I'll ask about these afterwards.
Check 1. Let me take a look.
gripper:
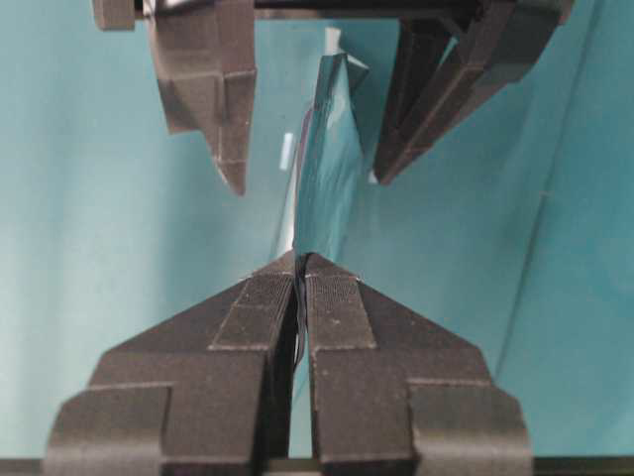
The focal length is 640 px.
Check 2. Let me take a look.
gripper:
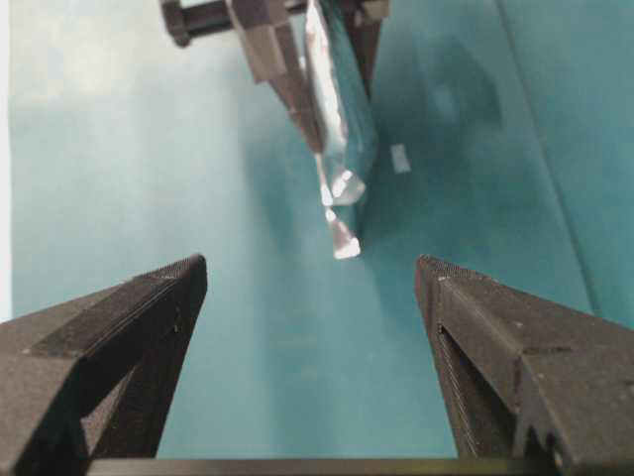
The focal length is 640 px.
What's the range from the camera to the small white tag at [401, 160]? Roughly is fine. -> ~39 cm
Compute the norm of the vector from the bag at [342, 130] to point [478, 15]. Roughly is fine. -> ~21 cm
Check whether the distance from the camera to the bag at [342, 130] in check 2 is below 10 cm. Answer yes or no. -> No
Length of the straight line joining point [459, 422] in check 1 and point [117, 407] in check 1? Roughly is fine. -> ~4 cm
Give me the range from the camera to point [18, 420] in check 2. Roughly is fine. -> ~8 cm
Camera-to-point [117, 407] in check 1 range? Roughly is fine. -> ~8 cm
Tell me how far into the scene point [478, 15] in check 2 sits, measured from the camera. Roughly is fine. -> ~42 cm
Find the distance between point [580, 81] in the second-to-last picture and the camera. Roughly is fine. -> ~30 cm
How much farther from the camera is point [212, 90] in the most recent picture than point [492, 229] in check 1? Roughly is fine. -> 9 cm
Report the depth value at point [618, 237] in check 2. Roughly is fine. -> ~37 cm
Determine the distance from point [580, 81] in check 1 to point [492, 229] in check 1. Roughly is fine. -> ~8 cm
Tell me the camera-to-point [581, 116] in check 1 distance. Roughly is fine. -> ~31 cm
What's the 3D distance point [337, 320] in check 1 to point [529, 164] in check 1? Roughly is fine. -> ~24 cm
